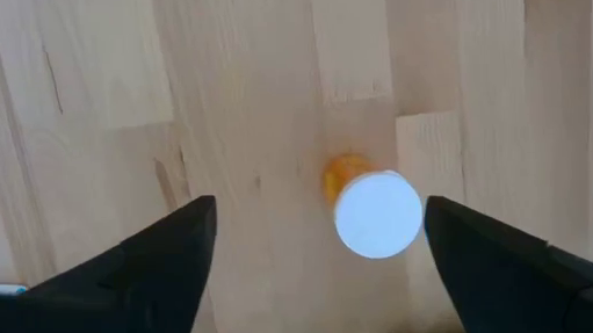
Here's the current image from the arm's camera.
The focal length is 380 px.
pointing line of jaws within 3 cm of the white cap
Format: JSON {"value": false}
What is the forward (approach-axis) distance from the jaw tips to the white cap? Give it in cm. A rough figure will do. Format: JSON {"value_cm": 7}
